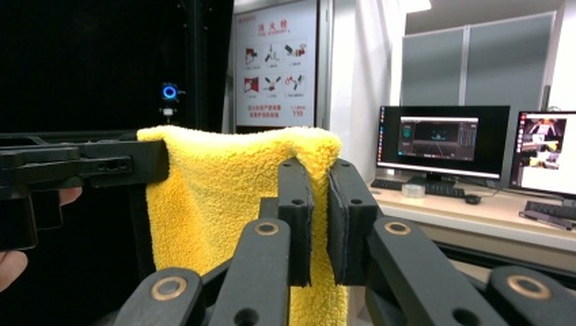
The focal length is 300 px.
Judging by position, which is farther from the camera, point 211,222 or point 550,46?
point 550,46

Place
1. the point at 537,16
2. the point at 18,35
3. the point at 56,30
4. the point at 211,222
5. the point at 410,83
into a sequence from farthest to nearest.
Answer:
the point at 410,83 > the point at 537,16 > the point at 56,30 > the point at 18,35 > the point at 211,222

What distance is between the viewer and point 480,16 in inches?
68.47

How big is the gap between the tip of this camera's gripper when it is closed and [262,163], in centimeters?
2.3

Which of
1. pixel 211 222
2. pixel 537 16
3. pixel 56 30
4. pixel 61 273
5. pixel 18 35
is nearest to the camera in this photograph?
pixel 211 222

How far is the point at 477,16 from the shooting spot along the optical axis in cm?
174.7

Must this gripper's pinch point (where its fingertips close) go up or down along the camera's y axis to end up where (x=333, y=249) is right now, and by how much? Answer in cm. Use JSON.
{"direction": "down", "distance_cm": 1.9}

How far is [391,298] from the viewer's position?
66 mm

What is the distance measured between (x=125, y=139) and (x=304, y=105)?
4.330ft

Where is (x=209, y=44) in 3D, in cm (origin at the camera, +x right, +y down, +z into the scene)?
(-38.2, -58.3, 144.8)

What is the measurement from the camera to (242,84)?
5.429 feet

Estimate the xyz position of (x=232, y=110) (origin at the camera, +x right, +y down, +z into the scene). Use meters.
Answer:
(-0.312, -0.298, 1.695)

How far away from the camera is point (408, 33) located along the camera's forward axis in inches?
76.02

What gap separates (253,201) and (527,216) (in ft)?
4.466

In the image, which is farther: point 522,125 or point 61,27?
point 522,125

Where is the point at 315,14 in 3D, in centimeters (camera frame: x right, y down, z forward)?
(13.2, -68.8, 136.4)

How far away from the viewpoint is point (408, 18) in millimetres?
1943

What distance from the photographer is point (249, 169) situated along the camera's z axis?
0.419 feet

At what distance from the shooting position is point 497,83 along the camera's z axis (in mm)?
1538

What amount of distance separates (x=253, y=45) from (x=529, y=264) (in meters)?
1.466

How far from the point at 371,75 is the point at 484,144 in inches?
25.41

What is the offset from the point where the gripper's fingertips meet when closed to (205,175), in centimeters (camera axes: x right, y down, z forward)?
(-5.1, 0.0, 3.9)

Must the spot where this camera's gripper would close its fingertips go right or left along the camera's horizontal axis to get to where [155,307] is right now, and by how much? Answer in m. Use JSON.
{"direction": "left", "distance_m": 0.030}

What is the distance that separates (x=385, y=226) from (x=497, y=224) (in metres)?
1.280

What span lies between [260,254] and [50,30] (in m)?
1.369

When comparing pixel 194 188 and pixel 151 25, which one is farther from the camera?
pixel 151 25

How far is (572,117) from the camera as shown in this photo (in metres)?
1.196
